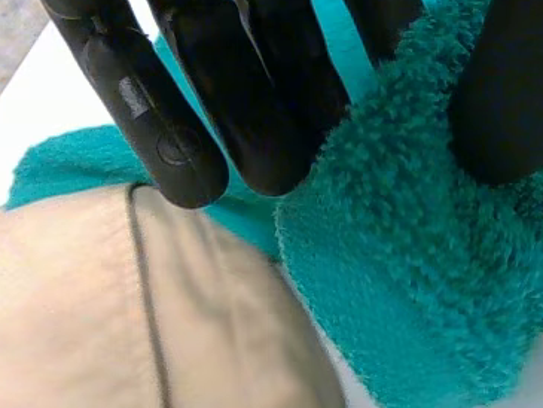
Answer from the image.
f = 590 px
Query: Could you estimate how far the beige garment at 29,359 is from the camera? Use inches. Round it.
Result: roughly 8 inches
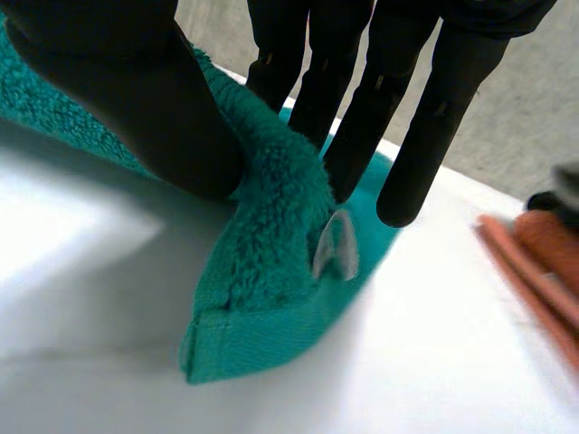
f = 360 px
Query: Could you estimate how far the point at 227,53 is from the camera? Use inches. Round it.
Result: roughly 21 inches
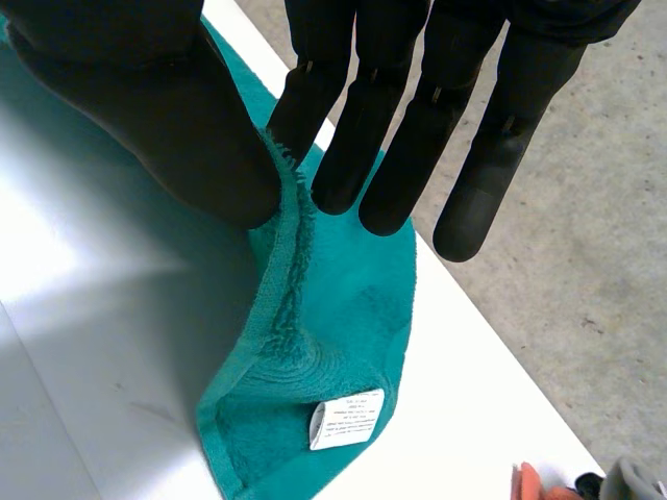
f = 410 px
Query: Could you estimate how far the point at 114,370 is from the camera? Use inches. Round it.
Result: roughly 6 inches
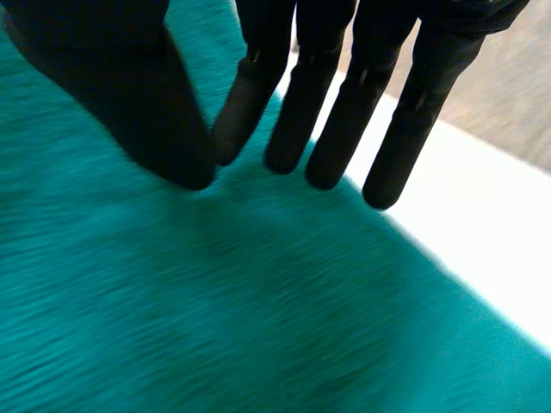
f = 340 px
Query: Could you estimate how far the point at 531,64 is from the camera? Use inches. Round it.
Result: roughly 17 inches
